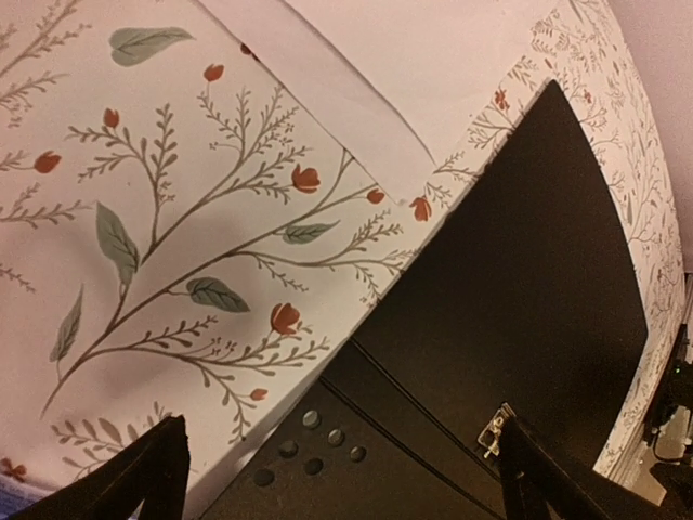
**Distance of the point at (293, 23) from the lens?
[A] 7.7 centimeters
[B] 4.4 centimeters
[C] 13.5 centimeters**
[C]

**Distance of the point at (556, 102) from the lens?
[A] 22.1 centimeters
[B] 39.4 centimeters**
[A]

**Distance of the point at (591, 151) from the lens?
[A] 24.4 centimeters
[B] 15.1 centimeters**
[A]

